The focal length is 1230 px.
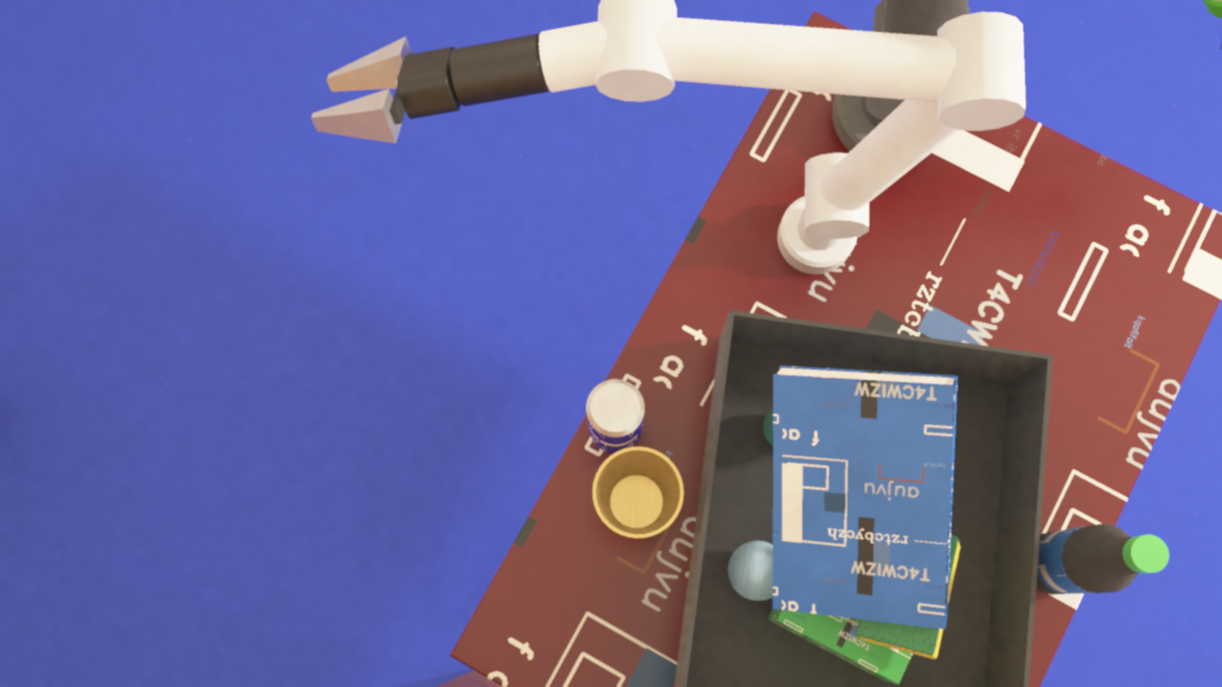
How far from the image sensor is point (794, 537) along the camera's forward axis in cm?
108.8

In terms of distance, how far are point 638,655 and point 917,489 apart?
33.3cm

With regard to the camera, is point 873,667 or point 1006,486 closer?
point 873,667

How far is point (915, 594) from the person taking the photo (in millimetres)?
1065

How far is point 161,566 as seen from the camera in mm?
1847

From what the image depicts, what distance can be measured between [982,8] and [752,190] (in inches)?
37.52

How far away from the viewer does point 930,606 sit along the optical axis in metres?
1.06

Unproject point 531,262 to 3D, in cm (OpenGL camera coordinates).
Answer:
(-12.6, 12.8, -194.2)

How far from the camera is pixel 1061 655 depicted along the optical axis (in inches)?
71.30

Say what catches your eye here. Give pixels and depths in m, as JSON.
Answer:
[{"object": "bottle", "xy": [1095, 559], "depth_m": 1.048}, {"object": "can", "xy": [615, 415], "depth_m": 1.110}]

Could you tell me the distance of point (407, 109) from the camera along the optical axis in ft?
3.10

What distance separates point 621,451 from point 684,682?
0.695 ft

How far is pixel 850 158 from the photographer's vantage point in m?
1.06

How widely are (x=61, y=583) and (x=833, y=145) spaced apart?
51.95 inches

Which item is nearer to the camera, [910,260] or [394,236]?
[910,260]

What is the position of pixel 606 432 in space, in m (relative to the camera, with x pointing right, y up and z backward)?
(-0.004, -0.081, -1.108)

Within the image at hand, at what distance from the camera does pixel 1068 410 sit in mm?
1243

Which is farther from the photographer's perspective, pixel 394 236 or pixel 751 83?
pixel 394 236
